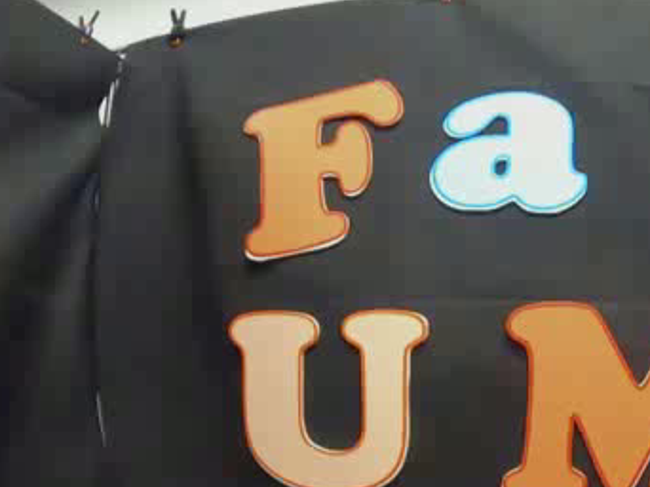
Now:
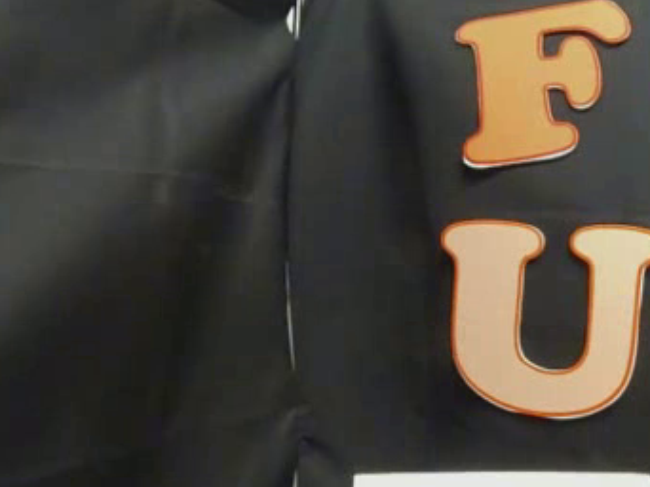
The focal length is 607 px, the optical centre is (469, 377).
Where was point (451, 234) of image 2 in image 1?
[237, 327]
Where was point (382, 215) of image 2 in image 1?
[180, 308]
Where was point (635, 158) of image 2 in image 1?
[402, 242]
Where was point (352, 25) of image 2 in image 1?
[157, 116]
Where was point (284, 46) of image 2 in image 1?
[94, 139]
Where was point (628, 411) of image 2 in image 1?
[408, 485]
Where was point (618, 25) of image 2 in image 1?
[392, 107]
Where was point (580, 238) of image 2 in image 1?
[351, 325]
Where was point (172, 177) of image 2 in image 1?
out of view
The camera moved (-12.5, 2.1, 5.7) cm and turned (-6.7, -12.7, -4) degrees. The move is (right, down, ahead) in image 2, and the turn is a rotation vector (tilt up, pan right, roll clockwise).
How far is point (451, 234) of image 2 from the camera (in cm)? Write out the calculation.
In image 1: (237, 327)
Lens distortion: too large to triangulate
Depth by eye ≈ 88.8 cm
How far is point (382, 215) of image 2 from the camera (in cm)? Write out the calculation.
In image 1: (180, 308)
Lens distortion: too large to triangulate
Depth by eye ≈ 93.9 cm
